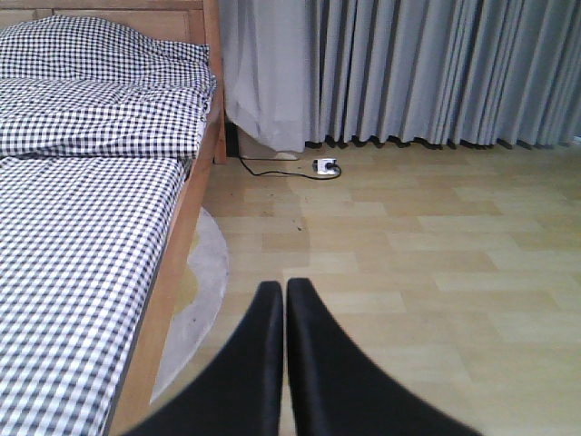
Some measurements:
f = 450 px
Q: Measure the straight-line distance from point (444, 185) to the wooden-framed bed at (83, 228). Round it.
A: 1.7 m
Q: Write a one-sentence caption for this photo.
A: A bed with a wooden frame stands beside a bare wood-look floor, with long pale curtains and a white power strip at the far side of the room.
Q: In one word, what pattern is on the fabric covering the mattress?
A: Checkered
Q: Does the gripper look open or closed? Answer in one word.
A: Closed
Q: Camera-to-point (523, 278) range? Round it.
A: 1.6 m
